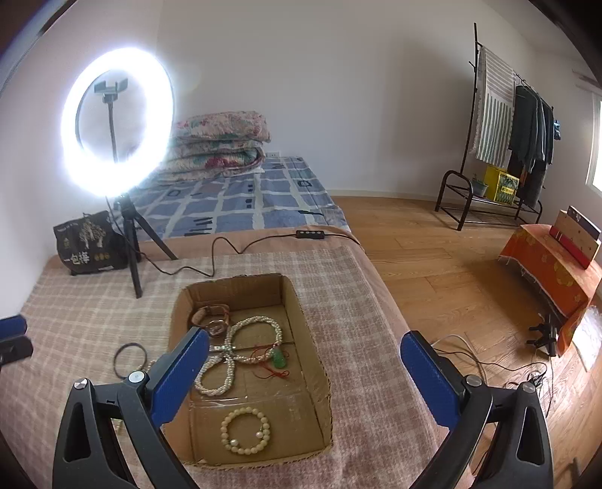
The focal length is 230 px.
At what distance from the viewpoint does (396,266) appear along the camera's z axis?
1.04m

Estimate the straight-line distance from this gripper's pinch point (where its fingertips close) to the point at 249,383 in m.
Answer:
0.19

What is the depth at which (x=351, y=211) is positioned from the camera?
150.9 cm

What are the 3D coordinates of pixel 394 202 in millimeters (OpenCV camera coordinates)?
(732, -473, 1709)

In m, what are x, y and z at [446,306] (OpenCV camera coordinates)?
(0.598, 0.188, 0.821)

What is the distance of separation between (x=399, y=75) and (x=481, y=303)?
5.166 feet

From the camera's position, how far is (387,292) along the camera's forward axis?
44.1 cm

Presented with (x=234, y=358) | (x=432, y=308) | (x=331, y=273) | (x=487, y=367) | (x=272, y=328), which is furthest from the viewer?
(x=432, y=308)

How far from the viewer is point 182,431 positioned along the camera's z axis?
17.9cm

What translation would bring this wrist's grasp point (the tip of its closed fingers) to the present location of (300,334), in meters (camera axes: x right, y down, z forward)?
(-0.004, 0.061, 0.167)

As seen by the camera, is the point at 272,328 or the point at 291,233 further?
the point at 291,233

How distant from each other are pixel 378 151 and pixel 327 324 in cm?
158.9

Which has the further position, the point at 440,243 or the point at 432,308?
the point at 440,243

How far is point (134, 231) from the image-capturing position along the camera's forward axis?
0.38 metres

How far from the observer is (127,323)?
1.047 ft

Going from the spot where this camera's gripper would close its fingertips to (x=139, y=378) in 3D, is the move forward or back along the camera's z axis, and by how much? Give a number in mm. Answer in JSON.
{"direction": "back", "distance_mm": 71}

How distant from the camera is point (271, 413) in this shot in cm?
23.0

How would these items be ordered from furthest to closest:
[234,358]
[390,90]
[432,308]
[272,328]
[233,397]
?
[390,90] → [432,308] → [272,328] → [234,358] → [233,397]

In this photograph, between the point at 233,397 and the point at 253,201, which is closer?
the point at 233,397

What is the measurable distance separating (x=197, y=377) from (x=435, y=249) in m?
1.31

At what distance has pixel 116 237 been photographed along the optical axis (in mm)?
409

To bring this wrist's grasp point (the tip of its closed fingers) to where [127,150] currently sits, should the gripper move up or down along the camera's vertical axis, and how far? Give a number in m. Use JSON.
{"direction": "up", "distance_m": 0.219}

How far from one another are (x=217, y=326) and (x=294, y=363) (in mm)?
121

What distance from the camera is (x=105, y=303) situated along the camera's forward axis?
347 mm

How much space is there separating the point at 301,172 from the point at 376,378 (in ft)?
3.46

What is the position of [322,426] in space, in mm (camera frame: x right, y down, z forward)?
(22, 187, 214)

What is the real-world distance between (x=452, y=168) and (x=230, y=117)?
1.84 metres
